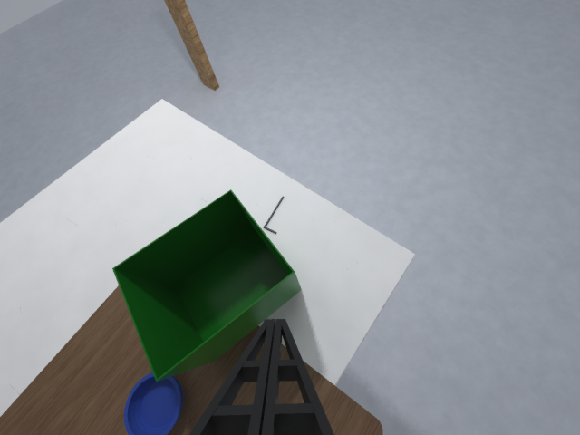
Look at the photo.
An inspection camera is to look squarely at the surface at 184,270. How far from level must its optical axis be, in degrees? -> 0 deg
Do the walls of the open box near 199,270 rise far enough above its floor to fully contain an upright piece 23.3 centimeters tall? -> No
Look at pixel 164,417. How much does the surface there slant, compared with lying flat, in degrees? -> 1 deg
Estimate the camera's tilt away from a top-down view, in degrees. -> 26 deg
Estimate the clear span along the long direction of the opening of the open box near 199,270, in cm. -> 15.9 centimeters
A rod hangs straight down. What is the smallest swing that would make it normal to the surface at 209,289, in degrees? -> 0 deg
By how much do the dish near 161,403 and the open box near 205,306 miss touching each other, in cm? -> 4.3 centimeters
